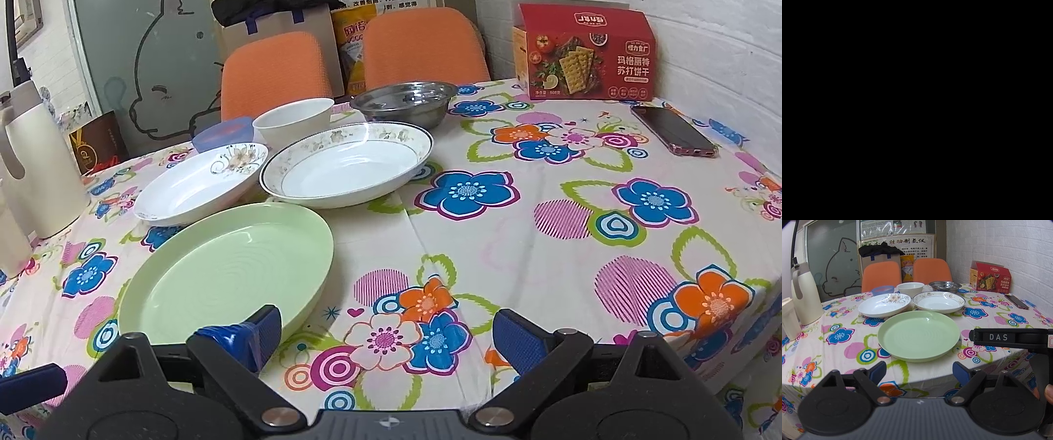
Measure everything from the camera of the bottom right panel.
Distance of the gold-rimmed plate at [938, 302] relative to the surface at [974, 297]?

18.1 centimetres

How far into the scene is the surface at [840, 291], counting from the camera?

137.4 centimetres

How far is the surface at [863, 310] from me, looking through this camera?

37.6 centimetres

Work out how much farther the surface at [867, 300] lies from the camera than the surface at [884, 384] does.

23.2 centimetres

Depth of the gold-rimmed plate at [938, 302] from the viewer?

44.8 centimetres

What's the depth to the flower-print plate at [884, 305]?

44.0 centimetres

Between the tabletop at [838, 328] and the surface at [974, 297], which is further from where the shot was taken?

the surface at [974, 297]

